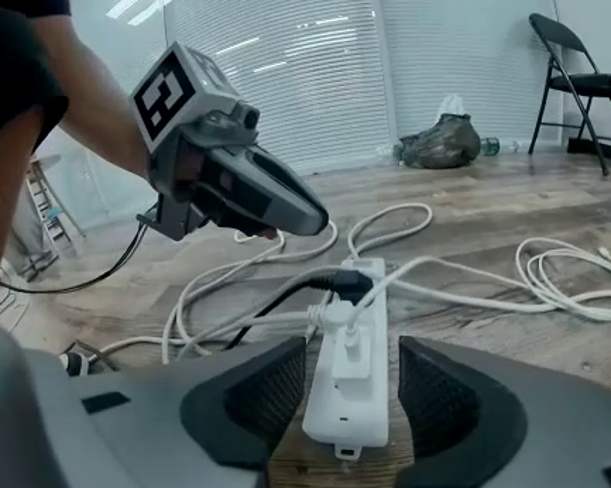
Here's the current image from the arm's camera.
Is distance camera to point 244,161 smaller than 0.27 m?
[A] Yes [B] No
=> [A]
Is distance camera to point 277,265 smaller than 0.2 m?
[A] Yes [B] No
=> [B]
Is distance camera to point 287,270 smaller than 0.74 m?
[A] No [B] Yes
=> [B]
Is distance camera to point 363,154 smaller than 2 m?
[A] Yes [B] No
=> [A]
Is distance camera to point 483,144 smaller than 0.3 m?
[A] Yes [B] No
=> [B]
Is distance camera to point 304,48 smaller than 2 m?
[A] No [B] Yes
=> [B]
